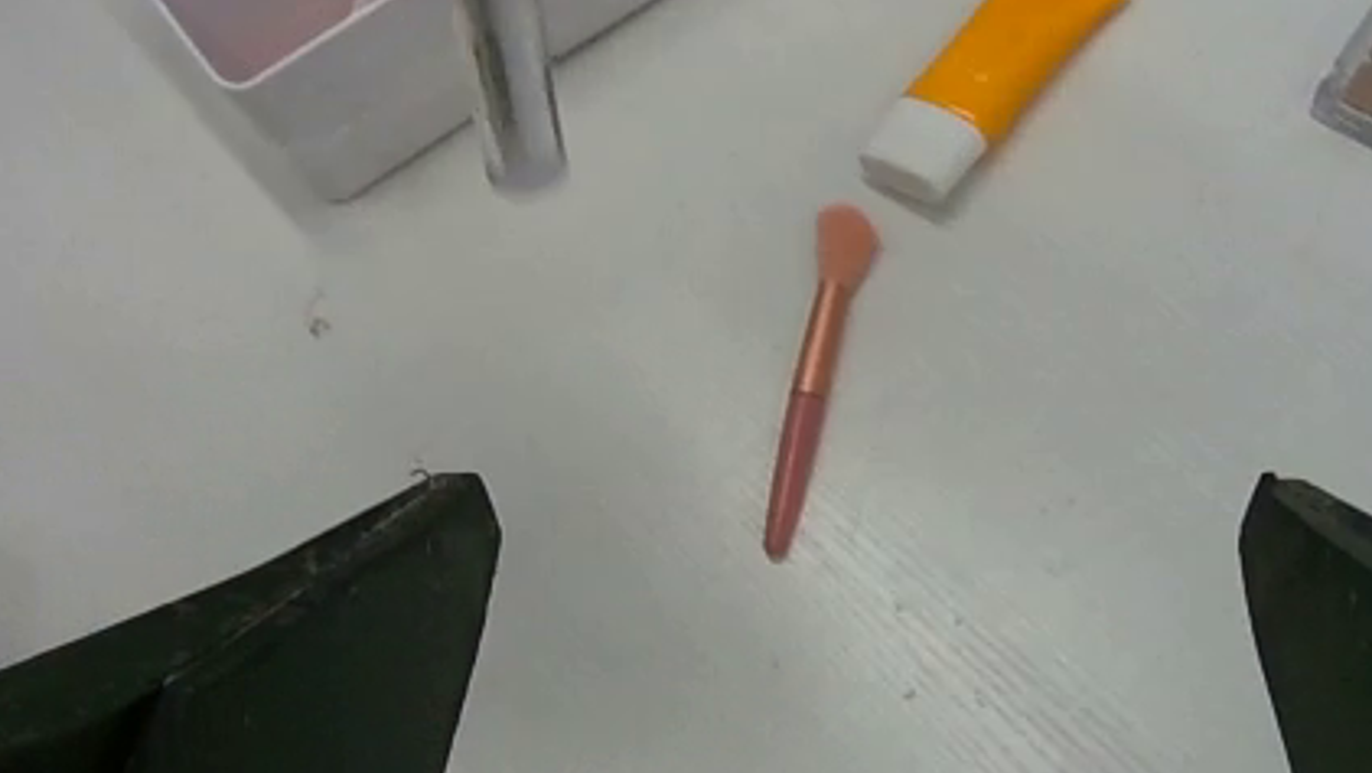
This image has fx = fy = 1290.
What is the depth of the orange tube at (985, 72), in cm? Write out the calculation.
Real span ≈ 3.5 cm
Edge pixels: (948, 44), (1028, 105)
Span in pixels = √((1028 − 948)² + (105 − 44)²) = 101 px
Depth = focal length × real span / span in pixels = 1290 × 3.5 / 101 = 44.7 cm
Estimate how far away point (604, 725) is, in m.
0.36
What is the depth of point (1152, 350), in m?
0.40
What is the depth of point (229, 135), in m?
0.47
